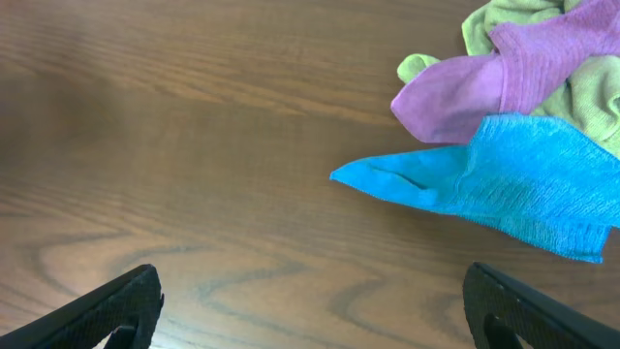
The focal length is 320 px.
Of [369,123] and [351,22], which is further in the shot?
[351,22]

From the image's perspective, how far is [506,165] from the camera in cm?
33.5

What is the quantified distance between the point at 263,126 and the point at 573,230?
36.1cm

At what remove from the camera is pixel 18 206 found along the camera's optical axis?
0.353 metres

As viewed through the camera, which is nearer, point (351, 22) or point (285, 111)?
point (285, 111)

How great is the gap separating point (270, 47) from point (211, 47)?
83mm

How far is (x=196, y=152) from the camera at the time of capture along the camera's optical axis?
376 millimetres

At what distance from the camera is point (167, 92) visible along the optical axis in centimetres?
41.0

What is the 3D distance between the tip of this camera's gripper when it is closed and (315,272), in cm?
23.9

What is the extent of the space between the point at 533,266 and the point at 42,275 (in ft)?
1.678

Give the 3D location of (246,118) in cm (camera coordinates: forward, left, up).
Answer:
(39.4, 7.6, 6.8)

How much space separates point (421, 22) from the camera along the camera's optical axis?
45.4cm

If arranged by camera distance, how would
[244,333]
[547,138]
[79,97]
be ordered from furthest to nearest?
[79,97], [547,138], [244,333]

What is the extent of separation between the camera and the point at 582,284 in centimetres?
31.5

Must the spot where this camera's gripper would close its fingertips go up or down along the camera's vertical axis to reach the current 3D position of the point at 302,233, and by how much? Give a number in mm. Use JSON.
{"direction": "down", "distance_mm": 30}

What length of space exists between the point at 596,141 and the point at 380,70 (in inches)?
9.78

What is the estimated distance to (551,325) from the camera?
62 mm

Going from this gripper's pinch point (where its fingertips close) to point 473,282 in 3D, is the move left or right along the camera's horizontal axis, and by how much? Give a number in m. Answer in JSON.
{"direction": "right", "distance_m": 0.048}

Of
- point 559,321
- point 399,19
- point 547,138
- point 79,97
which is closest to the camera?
point 559,321

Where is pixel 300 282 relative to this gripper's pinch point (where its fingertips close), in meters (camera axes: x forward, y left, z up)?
(0.226, 0.006, -0.077)

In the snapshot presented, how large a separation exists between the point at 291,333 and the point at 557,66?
397 millimetres

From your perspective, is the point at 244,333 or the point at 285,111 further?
the point at 285,111

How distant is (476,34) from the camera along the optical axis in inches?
16.84

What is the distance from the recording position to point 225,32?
449 mm

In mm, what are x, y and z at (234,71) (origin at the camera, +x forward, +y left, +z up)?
(422, 97, 137)

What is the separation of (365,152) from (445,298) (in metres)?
0.175

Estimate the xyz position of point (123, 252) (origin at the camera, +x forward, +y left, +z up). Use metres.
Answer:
(0.333, 0.196, -0.085)
